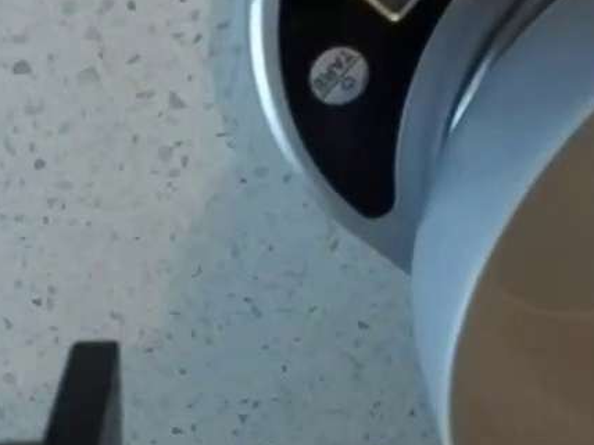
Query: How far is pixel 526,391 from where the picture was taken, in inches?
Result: 11.2 inches
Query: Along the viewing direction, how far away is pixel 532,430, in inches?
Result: 11.0 inches
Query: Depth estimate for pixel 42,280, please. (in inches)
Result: 11.7 inches
